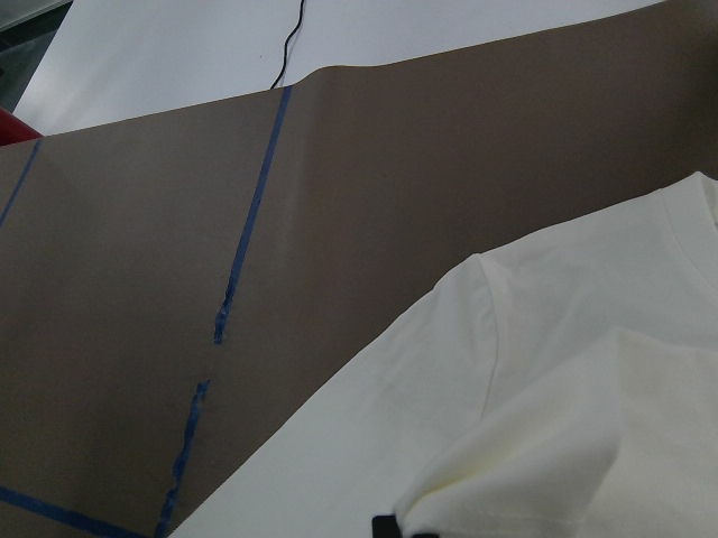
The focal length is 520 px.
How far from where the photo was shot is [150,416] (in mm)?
401

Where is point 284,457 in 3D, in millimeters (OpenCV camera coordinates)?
(-49, 123, 335)

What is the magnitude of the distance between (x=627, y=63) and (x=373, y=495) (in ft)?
1.065

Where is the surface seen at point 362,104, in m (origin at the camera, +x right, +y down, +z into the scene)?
(0.002, -0.139, 0.444)

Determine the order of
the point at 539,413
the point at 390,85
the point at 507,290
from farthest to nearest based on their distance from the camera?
the point at 390,85 → the point at 507,290 → the point at 539,413

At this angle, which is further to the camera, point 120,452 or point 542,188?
point 120,452

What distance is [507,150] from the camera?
361mm

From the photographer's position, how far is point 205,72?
756 mm

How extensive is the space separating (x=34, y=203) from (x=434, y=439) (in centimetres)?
57.0

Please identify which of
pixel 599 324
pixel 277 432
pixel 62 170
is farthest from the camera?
pixel 62 170

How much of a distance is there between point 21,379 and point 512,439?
0.476 m

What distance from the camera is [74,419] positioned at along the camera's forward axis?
43.6 cm

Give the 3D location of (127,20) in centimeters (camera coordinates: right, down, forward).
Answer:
(-42.9, -45.5, 95.3)

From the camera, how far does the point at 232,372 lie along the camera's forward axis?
383 mm

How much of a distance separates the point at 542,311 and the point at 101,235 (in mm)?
440

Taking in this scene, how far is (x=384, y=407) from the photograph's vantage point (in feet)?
1.051

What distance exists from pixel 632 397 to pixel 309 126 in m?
0.332

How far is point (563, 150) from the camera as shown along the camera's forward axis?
342 mm

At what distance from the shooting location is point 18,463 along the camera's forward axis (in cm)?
44.3

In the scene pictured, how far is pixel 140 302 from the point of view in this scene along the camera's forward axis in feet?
1.517

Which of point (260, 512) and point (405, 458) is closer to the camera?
point (405, 458)

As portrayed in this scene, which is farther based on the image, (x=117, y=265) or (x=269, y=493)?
(x=117, y=265)
